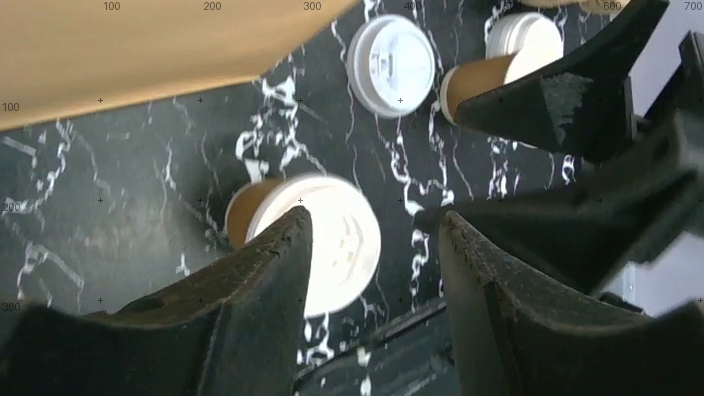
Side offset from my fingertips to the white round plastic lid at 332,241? 0.028 m to the left.
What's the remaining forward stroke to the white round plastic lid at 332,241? 0.067 m.
